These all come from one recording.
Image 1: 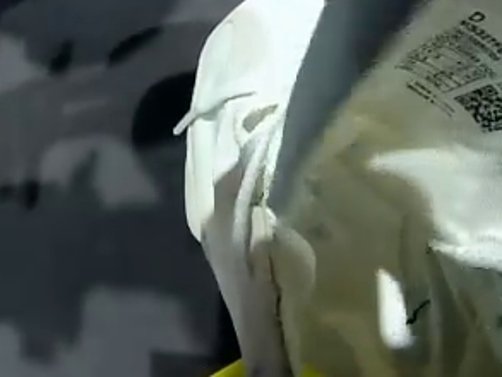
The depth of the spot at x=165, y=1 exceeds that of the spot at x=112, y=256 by 6.4 centimetres.
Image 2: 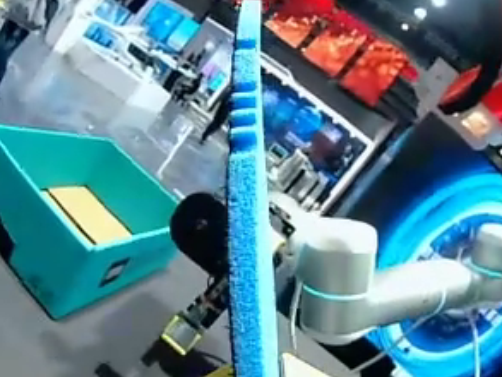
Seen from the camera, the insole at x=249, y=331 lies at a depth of 6.7 centimetres.
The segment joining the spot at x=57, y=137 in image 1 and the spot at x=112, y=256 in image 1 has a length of 9.8 centimetres.
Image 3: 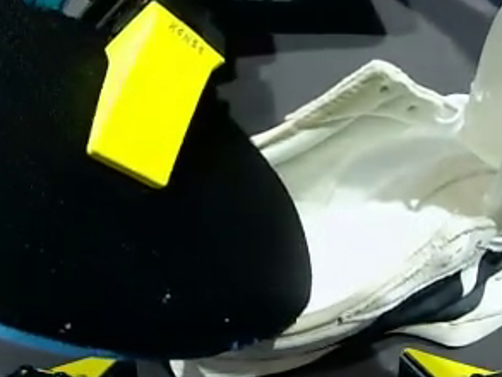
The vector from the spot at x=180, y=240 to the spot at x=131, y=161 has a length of 2.0 centimetres.
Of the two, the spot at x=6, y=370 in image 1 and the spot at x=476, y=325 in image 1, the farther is the spot at x=6, y=370 in image 1.
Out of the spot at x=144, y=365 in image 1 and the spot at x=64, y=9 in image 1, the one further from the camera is the spot at x=64, y=9 in image 1.
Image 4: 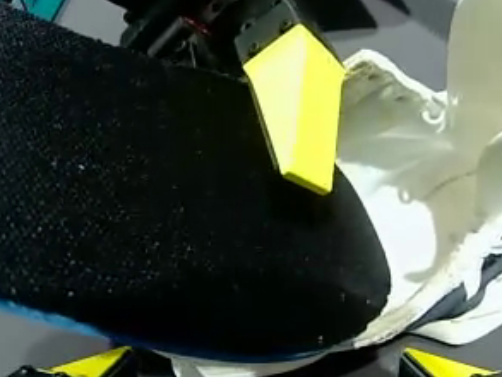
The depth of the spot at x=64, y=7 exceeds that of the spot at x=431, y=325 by 27.2 centimetres.
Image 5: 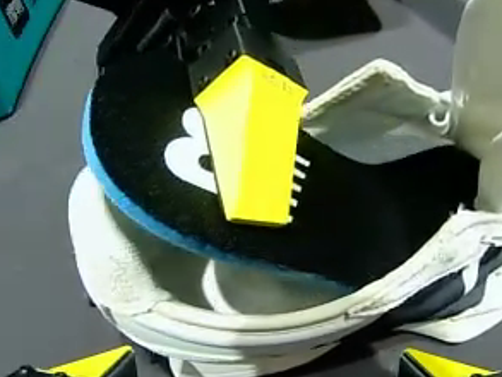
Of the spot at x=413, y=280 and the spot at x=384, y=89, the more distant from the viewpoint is the spot at x=384, y=89.
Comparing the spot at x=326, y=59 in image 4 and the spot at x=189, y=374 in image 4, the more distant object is the spot at x=189, y=374 in image 4.
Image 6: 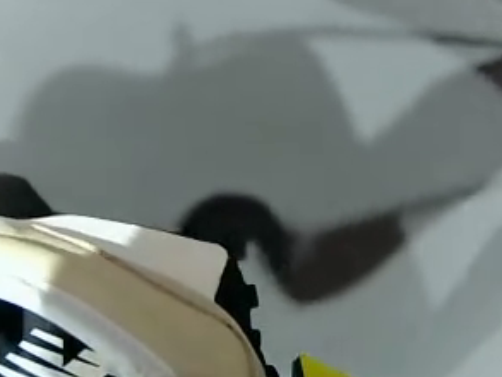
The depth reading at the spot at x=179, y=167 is 24.0 centimetres.
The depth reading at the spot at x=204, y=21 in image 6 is 24.2 centimetres.
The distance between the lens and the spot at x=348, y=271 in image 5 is 9.6 centimetres.
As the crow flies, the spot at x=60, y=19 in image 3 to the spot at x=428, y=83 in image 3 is 29.9 centimetres.
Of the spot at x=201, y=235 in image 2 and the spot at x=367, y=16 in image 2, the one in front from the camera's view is the spot at x=201, y=235 in image 2.
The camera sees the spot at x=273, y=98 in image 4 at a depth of 8.7 centimetres.
